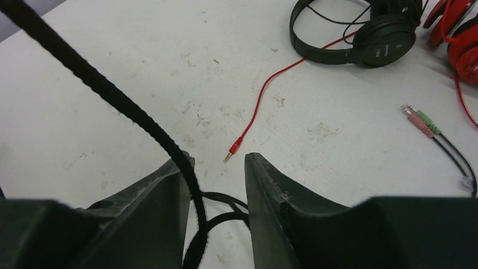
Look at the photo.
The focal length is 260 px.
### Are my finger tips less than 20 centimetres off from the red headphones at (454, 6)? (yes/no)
No.

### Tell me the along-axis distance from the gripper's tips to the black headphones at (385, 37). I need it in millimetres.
199 millimetres.

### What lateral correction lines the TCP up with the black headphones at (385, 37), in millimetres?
Right 201 millimetres.

